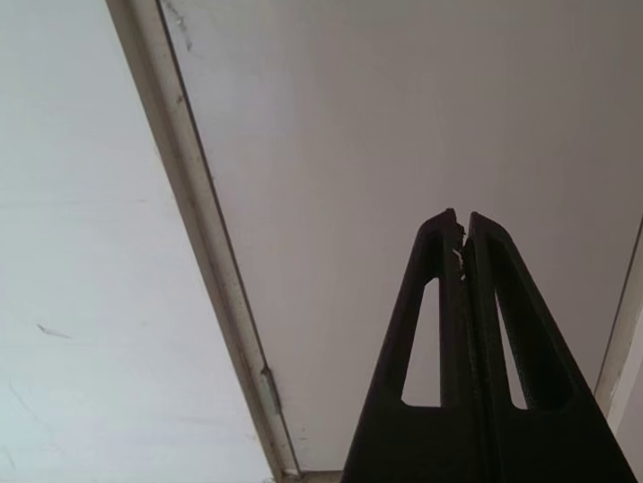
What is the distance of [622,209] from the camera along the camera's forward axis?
62.1 cm

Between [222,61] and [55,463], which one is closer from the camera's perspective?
[222,61]

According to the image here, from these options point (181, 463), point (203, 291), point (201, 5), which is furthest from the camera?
point (181, 463)

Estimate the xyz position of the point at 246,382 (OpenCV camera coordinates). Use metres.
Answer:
(-0.101, 0.197, 0.839)

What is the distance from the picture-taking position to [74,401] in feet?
2.926

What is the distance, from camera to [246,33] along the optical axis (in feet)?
1.812

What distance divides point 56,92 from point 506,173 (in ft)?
1.458

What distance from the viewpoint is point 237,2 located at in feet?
1.760

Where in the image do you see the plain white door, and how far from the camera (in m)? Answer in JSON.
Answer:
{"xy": [418, 105], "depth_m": 0.575}

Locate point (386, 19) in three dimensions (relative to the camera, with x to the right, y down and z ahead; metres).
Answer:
(0.060, -0.200, 0.528)

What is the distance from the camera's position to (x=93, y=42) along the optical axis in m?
0.548

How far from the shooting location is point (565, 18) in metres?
0.508

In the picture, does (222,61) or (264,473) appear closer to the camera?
(222,61)

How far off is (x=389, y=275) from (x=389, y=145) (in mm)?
179

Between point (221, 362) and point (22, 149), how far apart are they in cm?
34.6

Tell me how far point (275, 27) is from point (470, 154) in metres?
0.228

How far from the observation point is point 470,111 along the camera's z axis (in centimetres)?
57.3

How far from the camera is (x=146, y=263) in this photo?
70.4 centimetres
